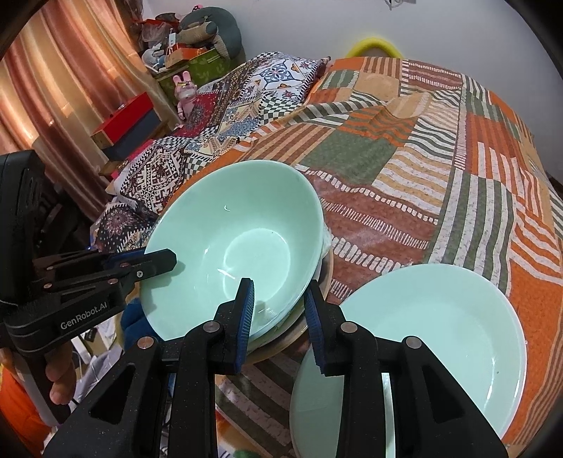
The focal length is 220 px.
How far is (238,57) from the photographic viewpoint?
1.15m

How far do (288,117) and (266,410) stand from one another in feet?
1.41

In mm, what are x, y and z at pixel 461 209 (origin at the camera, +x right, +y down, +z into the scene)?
(192, -26, 163)

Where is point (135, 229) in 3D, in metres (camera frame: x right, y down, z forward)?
(-0.339, -0.010, 0.449)

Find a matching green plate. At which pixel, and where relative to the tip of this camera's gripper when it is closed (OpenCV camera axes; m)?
(433, 338), offset (0.112, 0.039, -0.017)

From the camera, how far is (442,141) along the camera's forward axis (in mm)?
235

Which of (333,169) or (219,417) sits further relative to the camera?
(333,169)

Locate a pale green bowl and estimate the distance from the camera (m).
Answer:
[239, 243], 0.181 m

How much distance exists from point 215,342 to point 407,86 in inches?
26.23

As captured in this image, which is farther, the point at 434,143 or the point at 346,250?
the point at 434,143

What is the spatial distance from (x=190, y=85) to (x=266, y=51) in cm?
83.8

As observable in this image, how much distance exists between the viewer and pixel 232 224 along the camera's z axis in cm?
18.5

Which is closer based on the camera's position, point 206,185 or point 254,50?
point 206,185

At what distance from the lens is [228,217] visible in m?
0.18

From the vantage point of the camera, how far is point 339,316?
3.39 inches

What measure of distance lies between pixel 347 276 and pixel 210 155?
45.5 cm

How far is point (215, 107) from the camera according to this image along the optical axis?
64.6 cm

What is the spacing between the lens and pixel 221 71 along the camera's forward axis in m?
1.11

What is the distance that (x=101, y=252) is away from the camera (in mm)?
142
